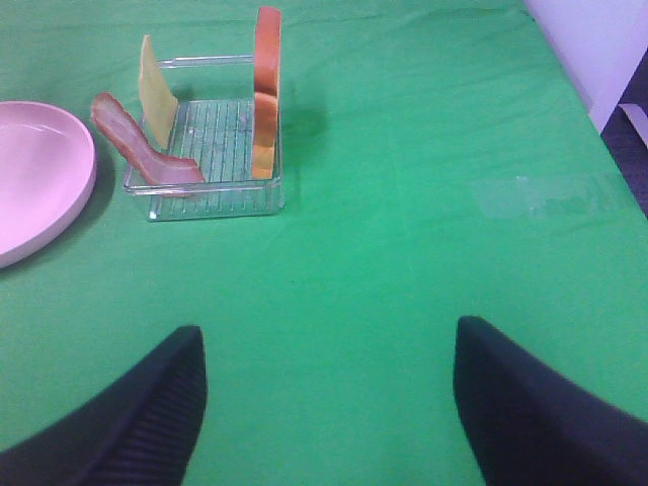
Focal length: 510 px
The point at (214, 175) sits nineteen inches from the camera.
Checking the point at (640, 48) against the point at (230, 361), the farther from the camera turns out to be the point at (640, 48).
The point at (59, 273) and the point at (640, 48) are twenty-three inches apart.
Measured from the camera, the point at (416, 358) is fifteen inches away.
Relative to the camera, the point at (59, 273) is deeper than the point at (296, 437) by three inches.
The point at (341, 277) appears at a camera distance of sixteen inches.
